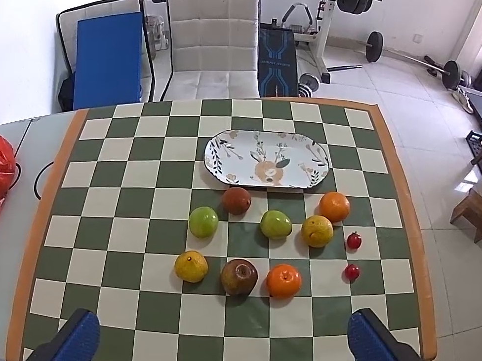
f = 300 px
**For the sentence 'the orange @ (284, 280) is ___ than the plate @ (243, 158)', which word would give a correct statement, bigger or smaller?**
smaller

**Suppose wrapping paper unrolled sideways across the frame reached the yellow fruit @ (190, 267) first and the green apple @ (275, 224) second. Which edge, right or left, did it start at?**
left

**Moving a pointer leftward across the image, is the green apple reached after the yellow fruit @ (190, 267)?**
no

